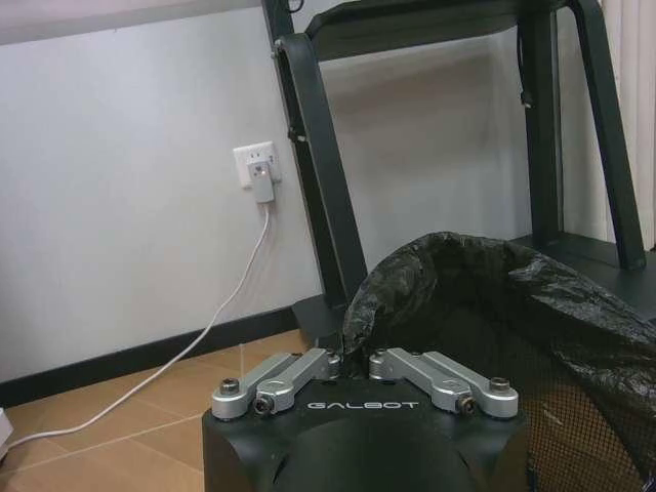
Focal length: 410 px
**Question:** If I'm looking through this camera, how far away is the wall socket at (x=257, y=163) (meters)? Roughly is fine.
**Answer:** 0.83m

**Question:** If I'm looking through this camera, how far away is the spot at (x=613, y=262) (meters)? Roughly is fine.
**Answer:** 0.77m

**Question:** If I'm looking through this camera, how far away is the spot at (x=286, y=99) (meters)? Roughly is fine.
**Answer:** 0.72m

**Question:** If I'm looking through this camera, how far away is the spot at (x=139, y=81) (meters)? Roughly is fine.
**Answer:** 0.77m

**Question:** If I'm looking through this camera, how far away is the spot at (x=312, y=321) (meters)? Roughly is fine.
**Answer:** 0.78m

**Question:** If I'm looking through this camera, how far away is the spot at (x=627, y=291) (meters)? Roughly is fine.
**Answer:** 0.66m

